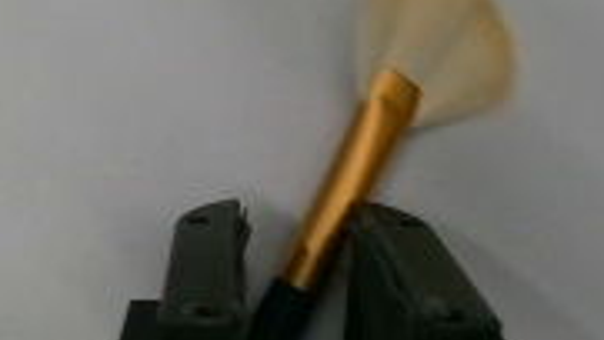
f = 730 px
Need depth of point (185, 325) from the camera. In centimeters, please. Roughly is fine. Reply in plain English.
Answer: Along the camera's viewing axis, point (185, 325) is 7 centimetres out.
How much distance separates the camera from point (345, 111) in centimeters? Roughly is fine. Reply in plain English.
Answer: The estimated depth of point (345, 111) from the camera is 11 centimetres.
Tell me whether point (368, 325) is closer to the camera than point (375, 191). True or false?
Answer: True.
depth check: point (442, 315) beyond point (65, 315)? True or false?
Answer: False.
